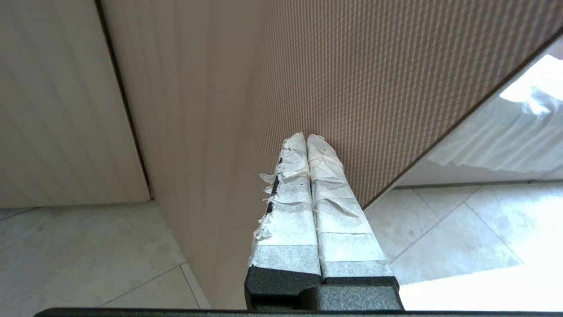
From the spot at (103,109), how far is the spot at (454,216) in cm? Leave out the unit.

124.3

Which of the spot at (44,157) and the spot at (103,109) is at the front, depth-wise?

spot at (103,109)

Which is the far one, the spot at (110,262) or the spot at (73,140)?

spot at (110,262)

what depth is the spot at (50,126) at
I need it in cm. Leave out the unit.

51.8

